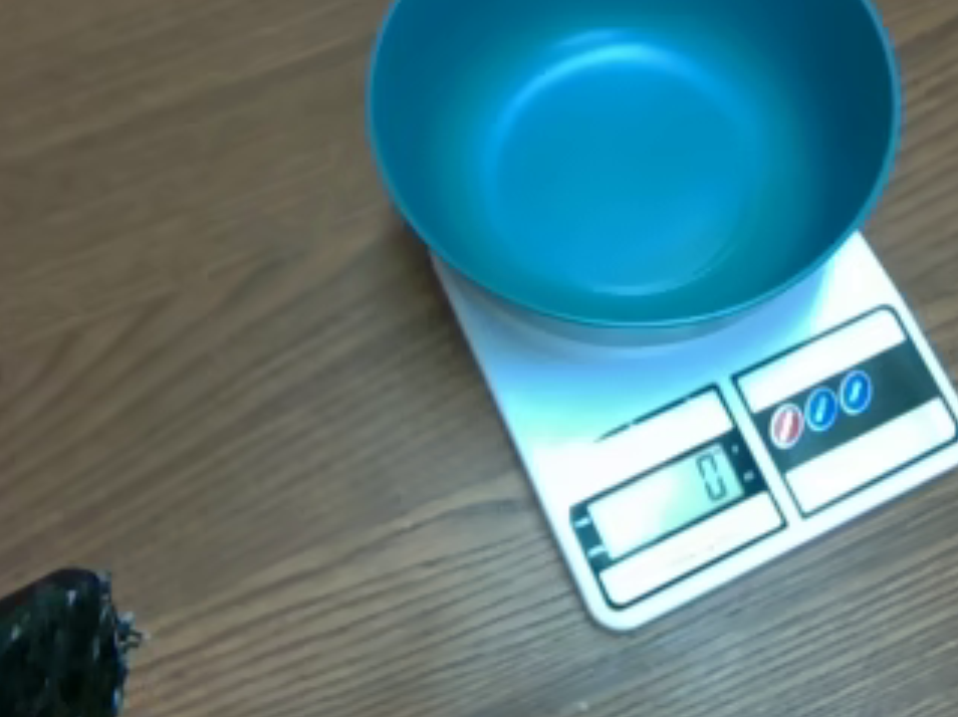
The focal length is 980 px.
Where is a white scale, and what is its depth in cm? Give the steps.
Location: (709, 444)
Edges: (521, 454), (893, 289)
Size in the image = √((893 − 521)² + (454 − 289)²) = 407 px
Actual size ≈ 15.0 cm
Depth = focal length × actual size ÷ size in the image = 980 × 15.0 ÷ 407 = 36.1 cm
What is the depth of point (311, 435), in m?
0.367
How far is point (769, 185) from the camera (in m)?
0.367
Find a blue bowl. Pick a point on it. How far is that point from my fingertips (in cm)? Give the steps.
Where the fingertips would meet: pixel (587, 629), depth ≈ 9.5 cm
Blue bowl: pixel (637, 85), depth ≈ 38.0 cm
Ahead = object depth − fingertip depth = 38.0 − 9.5 = 28.5 cm
Right of the fingertips ≈ 1.6 cm
Down from the fingertips ≈ -11.0 cm
Straight-line distance = √(ahead² + right² + down²) = √(28.5² + 1.6² + (-11.0)²) = 30.6 cm
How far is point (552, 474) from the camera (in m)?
0.340
